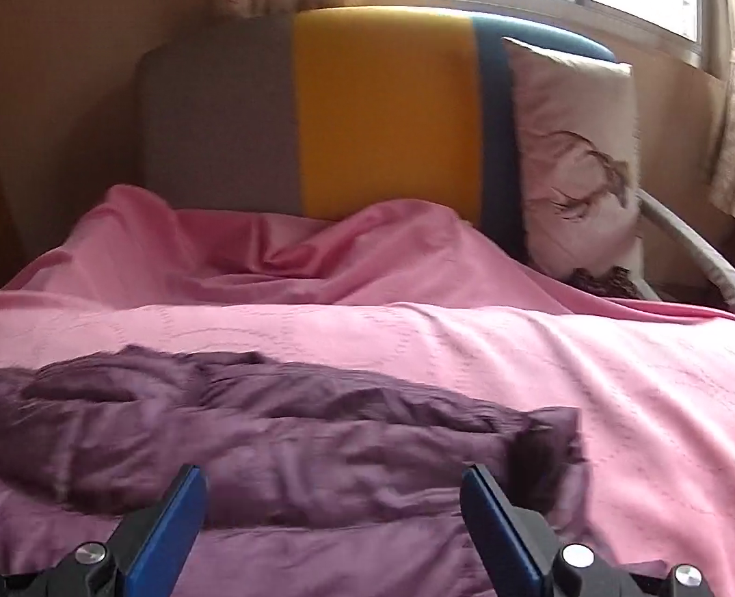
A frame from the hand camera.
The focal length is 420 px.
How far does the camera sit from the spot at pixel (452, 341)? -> approx. 12.8 in
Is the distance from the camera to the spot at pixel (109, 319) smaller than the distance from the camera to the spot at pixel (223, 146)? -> yes
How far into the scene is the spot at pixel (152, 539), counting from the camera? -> approx. 2.6 in
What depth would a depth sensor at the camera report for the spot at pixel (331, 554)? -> approx. 5.8 in
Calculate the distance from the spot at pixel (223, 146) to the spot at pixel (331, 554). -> approx. 32.6 in
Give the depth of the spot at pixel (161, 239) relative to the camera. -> approx. 30.4 in
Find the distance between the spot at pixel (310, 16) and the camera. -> approx. 28.7 in
